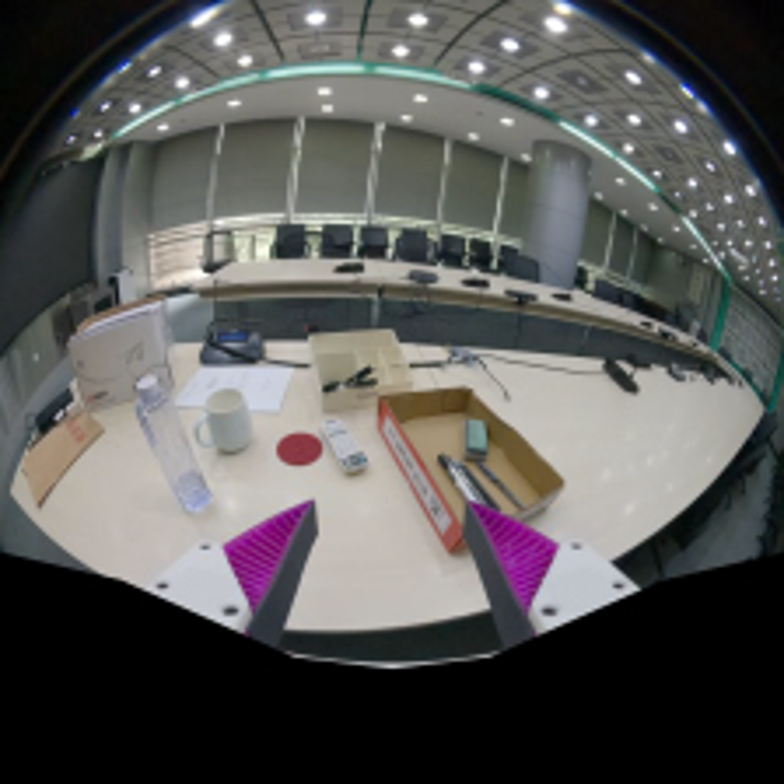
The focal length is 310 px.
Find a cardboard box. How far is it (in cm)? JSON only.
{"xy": [337, 355], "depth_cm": 72.2}
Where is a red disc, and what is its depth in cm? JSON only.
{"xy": [299, 446], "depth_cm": 57.1}
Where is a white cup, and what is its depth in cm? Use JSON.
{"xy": [225, 414], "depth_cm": 47.5}
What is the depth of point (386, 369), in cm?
75.8
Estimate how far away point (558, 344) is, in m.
2.568
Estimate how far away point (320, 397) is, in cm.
66.2
